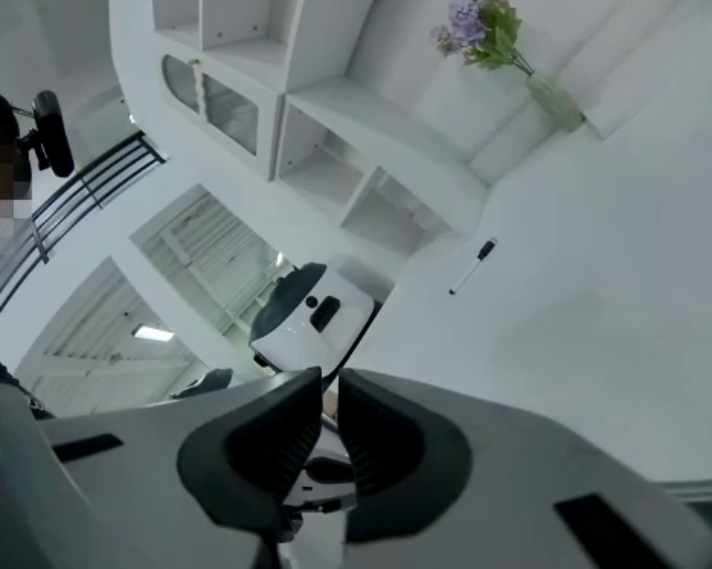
Operator: Looking at this photo, what's the depth of pixel x=502, y=249?
Robot: about 0.336 metres
Operator: From the camera's point of view, which is nearer: pixel x=479, y=218 or pixel x=340, y=279?
Robot: pixel x=479, y=218
Operator: distance from pixel x=502, y=249 to pixel x=404, y=78?
Robot: about 0.491 metres
Operator: What is the true 3D distance from pixel x=479, y=218 to pixel x=403, y=392?
Robot: about 0.514 metres
Operator: Which of these is closer to the viewer: pixel x=404, y=78 or pixel x=307, y=229?
Robot: pixel x=404, y=78
Operator: Along the viewing direction, how far away is pixel x=144, y=366?
Robot: about 2.988 metres
Operator: What's the depth of pixel x=403, y=392 in this frame?
Robot: about 0.085 metres
